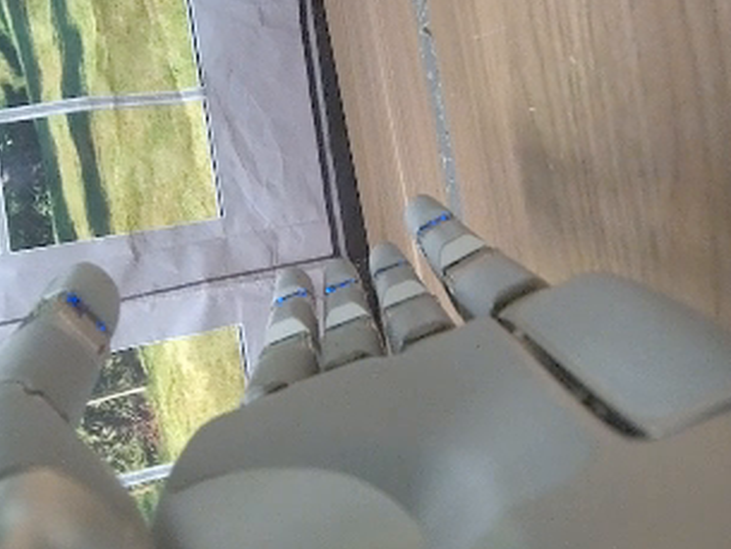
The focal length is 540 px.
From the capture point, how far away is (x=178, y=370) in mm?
518

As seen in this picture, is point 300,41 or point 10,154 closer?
point 10,154

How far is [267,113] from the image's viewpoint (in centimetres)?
53.6

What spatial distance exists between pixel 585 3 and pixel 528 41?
3.5cm

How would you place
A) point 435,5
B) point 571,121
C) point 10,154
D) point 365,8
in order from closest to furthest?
point 571,121 → point 435,5 → point 365,8 → point 10,154

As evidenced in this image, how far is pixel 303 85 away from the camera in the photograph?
54.8 cm

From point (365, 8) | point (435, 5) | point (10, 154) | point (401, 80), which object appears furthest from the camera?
point (10, 154)

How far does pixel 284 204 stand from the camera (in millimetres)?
548

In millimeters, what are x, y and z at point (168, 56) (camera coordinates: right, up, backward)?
(-194, 197, -501)

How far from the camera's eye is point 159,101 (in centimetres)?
49.9

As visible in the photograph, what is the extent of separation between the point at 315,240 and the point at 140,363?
0.205 m

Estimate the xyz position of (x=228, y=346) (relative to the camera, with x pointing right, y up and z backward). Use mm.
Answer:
(-138, -64, -530)

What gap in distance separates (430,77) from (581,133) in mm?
137

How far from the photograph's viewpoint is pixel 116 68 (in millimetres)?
484

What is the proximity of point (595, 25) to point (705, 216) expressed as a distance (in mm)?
64

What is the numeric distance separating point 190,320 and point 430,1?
35.8cm

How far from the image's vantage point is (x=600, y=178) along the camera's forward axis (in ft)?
0.602

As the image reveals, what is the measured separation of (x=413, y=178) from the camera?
14.69 inches

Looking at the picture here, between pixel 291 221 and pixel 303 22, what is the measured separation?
192 mm

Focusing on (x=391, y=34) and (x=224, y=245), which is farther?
(x=224, y=245)

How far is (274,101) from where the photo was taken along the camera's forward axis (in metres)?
0.538

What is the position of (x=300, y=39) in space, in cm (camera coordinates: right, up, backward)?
(-6.9, 22.7, -54.3)

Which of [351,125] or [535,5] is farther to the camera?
[351,125]
